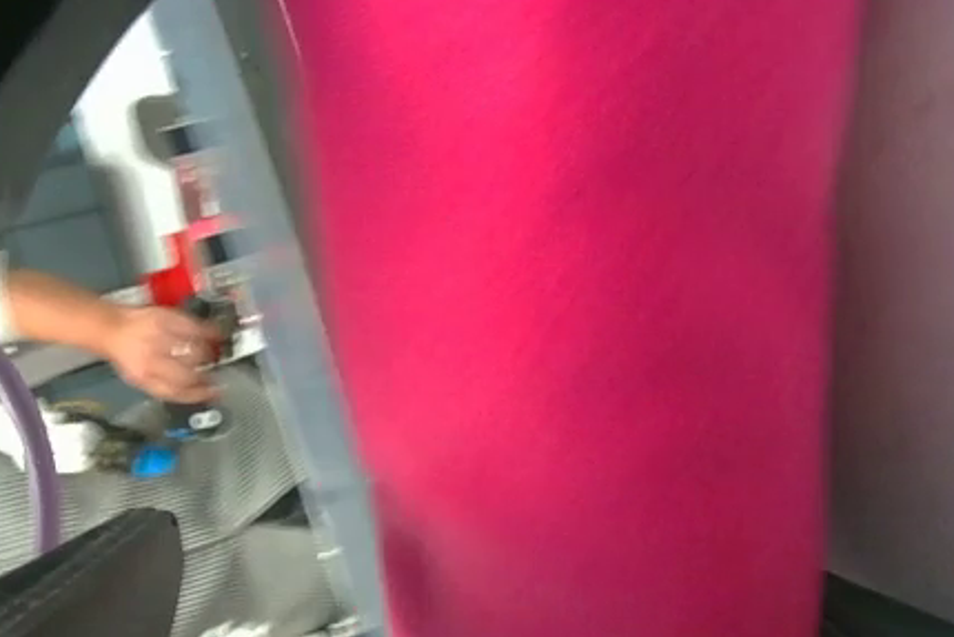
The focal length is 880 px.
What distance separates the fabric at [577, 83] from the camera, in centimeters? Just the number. 8.0
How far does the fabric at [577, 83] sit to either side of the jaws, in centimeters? 1.7 to the right
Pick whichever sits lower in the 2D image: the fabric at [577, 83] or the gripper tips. the gripper tips
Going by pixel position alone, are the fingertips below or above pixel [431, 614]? above
